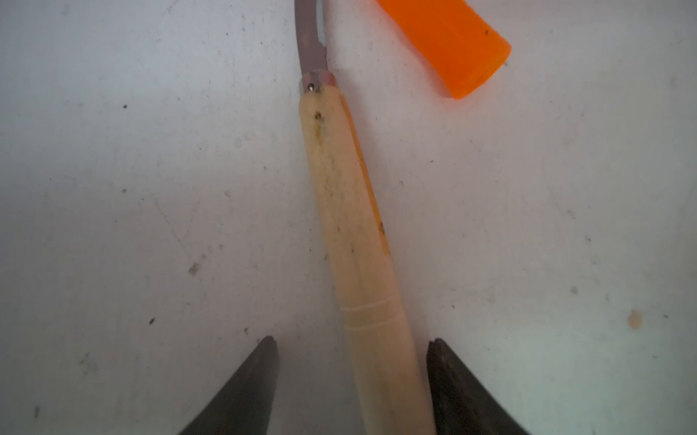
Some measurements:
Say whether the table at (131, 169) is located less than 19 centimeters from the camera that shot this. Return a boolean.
True
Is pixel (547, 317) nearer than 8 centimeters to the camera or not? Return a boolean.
False
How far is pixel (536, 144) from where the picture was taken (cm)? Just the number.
11.1
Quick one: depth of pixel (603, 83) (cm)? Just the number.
11.5
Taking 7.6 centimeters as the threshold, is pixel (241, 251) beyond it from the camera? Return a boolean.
True
